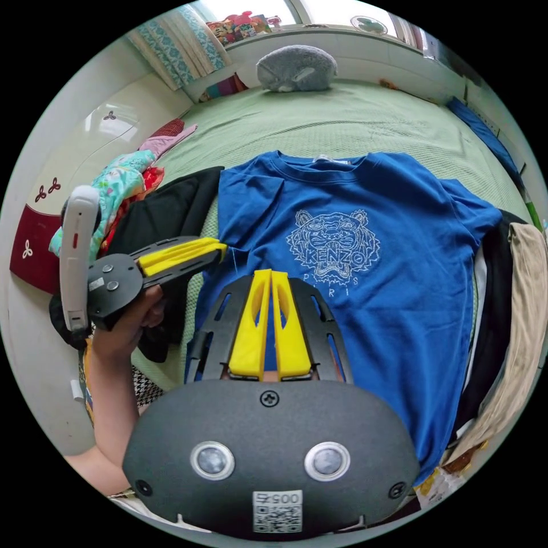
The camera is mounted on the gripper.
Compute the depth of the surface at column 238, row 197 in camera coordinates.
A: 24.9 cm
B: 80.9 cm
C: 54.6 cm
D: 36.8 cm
A
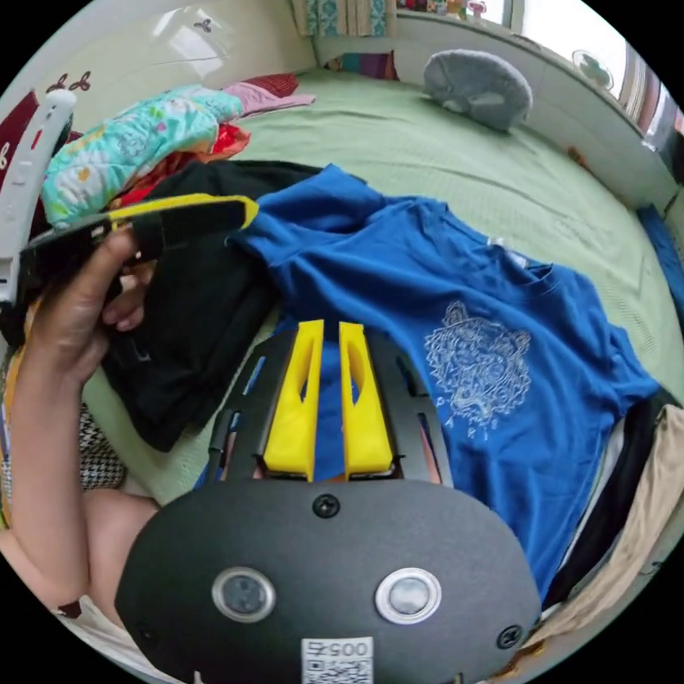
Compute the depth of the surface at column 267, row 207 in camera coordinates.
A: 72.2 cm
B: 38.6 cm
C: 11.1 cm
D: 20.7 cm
D
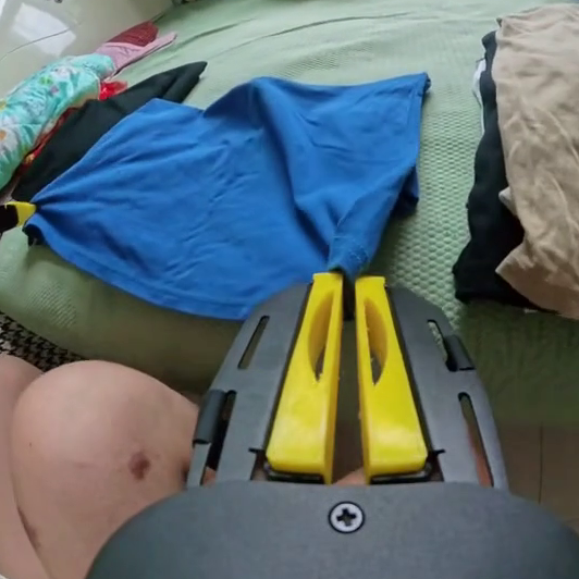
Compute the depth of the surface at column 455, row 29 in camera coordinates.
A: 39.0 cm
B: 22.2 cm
A
